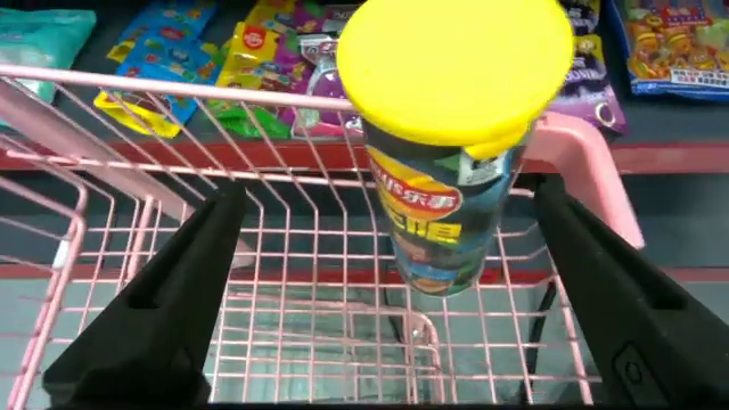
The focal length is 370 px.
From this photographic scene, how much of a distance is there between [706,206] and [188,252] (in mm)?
1137

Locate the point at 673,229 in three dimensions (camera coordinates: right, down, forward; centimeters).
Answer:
(70.1, 4.6, 84.0)

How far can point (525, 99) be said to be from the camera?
0.096 metres

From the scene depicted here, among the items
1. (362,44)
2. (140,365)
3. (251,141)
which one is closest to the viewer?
(140,365)

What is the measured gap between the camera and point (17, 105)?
0.225 metres

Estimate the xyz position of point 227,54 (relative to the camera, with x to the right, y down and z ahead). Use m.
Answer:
(-0.192, -0.213, 0.499)

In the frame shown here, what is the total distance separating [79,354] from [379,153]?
0.090m

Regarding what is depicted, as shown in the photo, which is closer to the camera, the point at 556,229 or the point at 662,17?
the point at 556,229

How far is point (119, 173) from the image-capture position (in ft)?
1.009

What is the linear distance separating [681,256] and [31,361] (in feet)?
3.648

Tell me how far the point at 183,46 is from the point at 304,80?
0.594 feet

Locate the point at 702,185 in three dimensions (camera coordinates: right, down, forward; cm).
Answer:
(80.0, -5.8, 87.8)

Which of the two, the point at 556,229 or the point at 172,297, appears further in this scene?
the point at 556,229

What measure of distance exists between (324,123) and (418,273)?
28.7 centimetres

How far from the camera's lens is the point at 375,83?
0.337 feet

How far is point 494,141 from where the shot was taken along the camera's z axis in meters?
0.101

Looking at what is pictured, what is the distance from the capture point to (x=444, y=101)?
9.8cm

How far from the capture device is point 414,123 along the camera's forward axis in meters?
0.098

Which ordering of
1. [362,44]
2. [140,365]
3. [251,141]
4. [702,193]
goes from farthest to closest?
1. [702,193]
2. [251,141]
3. [362,44]
4. [140,365]

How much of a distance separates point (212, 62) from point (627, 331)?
545 millimetres

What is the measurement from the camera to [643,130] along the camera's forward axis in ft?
1.481

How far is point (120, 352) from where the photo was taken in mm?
69

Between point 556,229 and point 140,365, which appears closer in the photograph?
point 140,365
